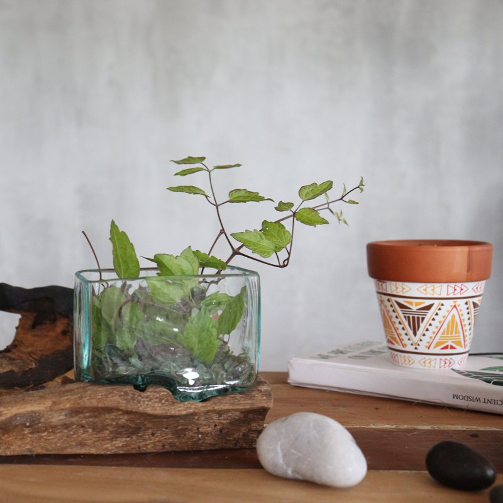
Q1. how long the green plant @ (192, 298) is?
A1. 9.5 inches

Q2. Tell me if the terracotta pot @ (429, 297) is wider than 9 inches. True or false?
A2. false

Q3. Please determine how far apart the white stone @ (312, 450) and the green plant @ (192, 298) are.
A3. 5.5 inches

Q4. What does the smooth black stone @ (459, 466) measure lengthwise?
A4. 1.9 inches

